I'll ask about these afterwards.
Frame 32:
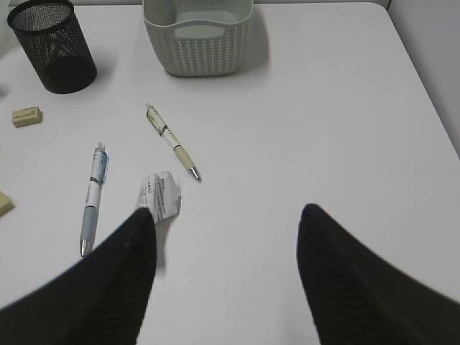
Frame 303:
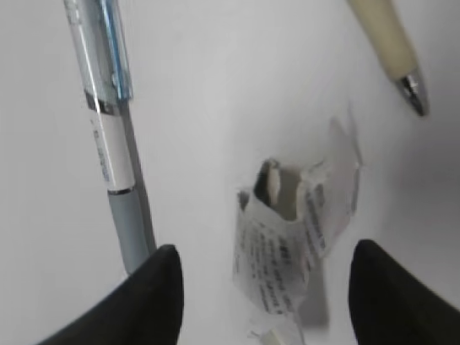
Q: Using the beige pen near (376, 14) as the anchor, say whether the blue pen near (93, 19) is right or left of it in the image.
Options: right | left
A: left
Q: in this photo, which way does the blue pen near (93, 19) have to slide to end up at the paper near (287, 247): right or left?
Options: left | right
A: right
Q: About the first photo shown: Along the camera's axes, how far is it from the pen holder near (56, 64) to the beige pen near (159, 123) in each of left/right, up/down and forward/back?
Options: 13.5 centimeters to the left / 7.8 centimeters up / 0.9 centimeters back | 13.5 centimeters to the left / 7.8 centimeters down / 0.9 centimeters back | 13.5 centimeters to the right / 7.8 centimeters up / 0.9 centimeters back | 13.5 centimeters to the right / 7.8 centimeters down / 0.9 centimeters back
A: 13.5 centimeters to the right / 7.8 centimeters down / 0.9 centimeters back
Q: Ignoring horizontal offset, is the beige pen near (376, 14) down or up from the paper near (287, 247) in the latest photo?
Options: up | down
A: up
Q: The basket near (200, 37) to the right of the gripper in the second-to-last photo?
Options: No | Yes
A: No
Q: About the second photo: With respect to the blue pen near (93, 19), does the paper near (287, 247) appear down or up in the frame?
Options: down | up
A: down
